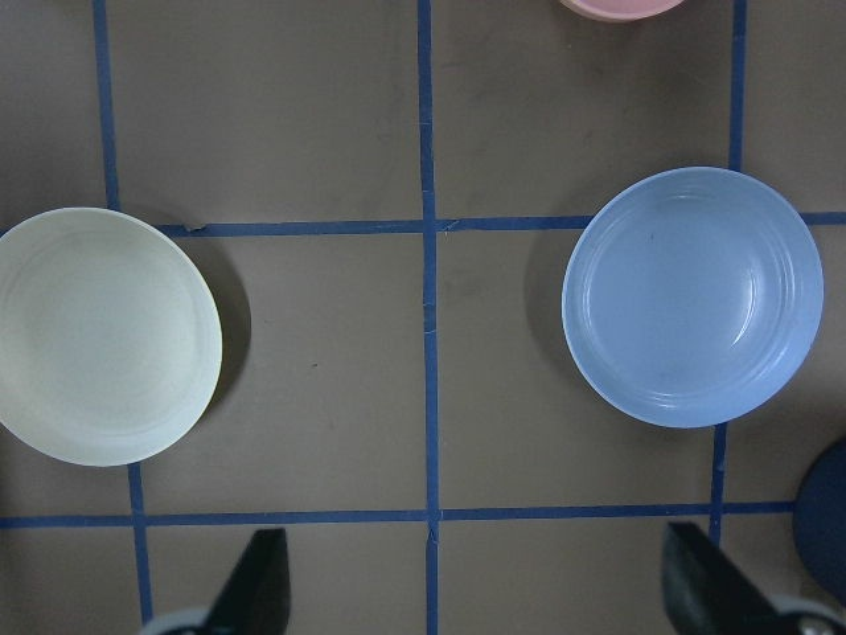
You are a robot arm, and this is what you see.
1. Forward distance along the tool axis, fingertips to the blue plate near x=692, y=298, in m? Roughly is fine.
0.34 m
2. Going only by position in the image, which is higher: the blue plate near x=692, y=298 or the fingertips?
the blue plate near x=692, y=298
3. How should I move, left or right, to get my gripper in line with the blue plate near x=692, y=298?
right
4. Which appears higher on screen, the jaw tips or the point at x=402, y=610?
the jaw tips
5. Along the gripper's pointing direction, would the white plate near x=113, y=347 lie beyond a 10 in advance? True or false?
true
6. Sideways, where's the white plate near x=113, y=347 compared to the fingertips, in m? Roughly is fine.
0.26 m left
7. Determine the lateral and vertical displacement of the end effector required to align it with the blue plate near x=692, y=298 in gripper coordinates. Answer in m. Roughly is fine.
0.20 m right / 0.04 m up
